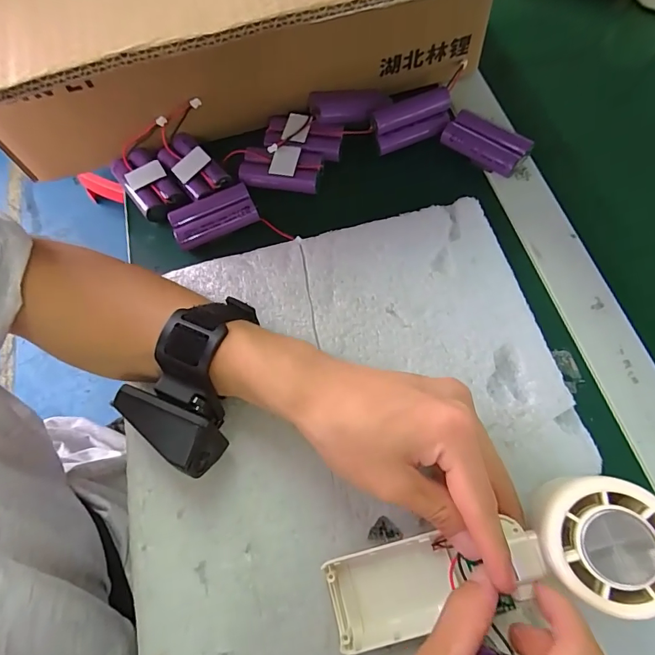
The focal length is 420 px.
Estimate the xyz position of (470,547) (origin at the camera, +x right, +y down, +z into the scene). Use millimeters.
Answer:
(70, 108, 207)

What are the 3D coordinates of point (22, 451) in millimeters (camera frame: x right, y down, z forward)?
(-198, 81, 275)

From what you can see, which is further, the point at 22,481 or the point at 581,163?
the point at 581,163

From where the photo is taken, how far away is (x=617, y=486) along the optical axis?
0.19 metres

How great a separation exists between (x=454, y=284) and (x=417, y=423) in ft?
0.45

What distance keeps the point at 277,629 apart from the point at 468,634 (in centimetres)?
10.3

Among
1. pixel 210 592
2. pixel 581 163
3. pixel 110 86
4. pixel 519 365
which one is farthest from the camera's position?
pixel 581 163

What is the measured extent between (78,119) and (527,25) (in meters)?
0.49

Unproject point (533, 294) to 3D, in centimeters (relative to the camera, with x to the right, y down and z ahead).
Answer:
(14.6, -2.4, 29.9)

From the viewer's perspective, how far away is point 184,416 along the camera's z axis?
234mm

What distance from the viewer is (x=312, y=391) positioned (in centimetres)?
21.3

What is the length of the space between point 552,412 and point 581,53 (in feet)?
1.52

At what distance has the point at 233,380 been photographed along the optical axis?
0.23 metres

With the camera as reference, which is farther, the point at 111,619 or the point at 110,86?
the point at 110,86

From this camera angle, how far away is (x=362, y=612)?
0.735 feet

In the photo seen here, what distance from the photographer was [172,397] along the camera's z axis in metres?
0.24

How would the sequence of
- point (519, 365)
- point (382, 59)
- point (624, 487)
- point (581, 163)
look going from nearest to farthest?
point (624, 487)
point (519, 365)
point (382, 59)
point (581, 163)

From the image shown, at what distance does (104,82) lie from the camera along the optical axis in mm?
302

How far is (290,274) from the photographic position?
31.0 centimetres

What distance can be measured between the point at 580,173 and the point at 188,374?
60.5 cm

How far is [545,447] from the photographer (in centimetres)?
25.7

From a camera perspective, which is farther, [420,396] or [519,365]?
[519,365]

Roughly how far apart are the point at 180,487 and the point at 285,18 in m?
0.26
